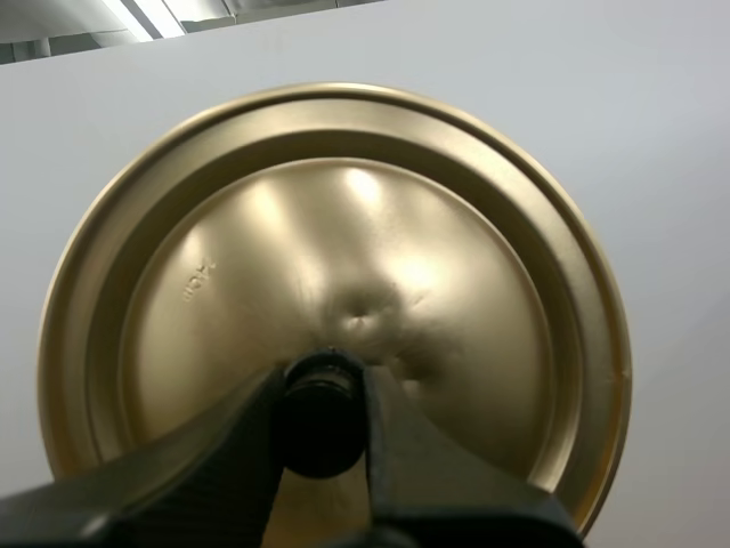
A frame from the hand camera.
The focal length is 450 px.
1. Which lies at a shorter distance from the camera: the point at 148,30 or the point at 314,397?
The point at 314,397.
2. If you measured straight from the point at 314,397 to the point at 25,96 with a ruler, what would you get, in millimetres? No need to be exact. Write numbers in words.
Five hundred forty-one millimetres.
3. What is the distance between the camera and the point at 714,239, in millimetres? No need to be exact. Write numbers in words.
Four hundred seventy-six millimetres.
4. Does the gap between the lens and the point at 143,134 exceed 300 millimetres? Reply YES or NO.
YES.
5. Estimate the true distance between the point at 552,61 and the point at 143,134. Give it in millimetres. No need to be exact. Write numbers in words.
Four hundred thirty-one millimetres.
